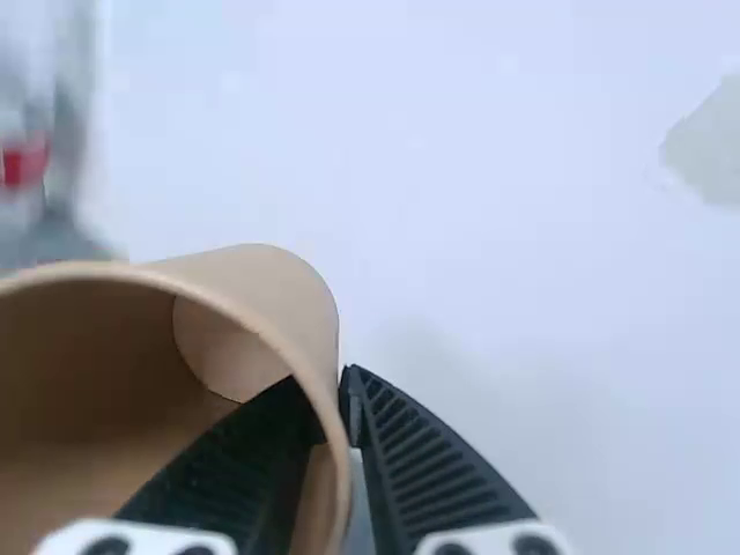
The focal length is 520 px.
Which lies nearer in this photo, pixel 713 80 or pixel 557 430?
pixel 713 80

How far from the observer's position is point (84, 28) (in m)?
0.411

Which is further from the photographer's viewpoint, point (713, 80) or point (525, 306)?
point (525, 306)

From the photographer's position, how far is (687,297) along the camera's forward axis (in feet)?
1.078

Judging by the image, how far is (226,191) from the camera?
41.5cm

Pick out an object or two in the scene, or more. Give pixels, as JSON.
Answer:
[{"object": "cup", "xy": [150, 347]}]

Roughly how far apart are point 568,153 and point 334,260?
0.179 metres

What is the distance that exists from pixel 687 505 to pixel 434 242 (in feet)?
0.842

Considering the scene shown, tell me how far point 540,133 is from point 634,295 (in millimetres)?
120

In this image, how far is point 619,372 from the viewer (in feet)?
1.160

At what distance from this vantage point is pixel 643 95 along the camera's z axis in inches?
12.17

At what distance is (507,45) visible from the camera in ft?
1.059

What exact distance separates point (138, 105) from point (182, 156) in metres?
0.052

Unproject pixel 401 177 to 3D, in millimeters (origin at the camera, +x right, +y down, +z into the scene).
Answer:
(26, -66, 366)

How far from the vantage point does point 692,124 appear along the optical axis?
12.05 inches

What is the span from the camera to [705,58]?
0.296 meters

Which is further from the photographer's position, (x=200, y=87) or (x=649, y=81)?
(x=200, y=87)

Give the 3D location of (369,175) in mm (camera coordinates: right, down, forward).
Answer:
(3, -69, 372)
